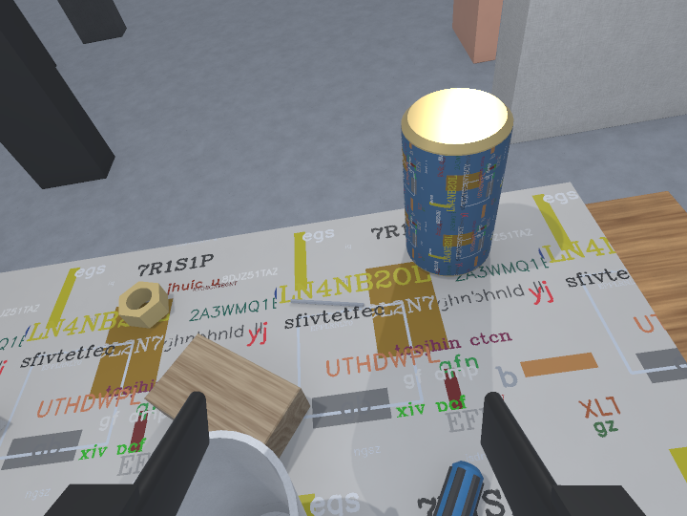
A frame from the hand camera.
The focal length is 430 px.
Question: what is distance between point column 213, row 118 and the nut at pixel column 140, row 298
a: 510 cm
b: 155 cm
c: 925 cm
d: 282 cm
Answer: b

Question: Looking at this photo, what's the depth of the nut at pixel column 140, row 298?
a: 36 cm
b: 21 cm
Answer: a

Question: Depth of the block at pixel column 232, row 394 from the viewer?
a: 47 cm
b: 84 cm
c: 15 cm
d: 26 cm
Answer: d

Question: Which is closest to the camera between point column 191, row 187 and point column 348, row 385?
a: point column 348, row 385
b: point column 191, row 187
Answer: a

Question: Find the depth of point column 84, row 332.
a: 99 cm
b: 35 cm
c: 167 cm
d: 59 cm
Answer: b

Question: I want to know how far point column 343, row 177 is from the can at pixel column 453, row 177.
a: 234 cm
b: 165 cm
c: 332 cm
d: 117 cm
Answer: d

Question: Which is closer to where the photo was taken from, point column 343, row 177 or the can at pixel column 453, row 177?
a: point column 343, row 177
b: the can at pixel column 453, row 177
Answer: b

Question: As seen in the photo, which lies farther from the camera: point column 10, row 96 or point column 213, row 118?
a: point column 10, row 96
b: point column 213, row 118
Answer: b

